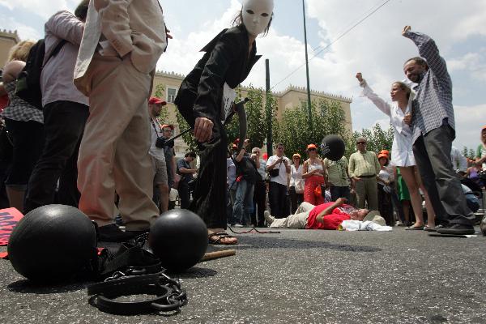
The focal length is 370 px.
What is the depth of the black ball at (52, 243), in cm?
137.0
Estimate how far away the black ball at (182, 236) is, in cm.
165.7
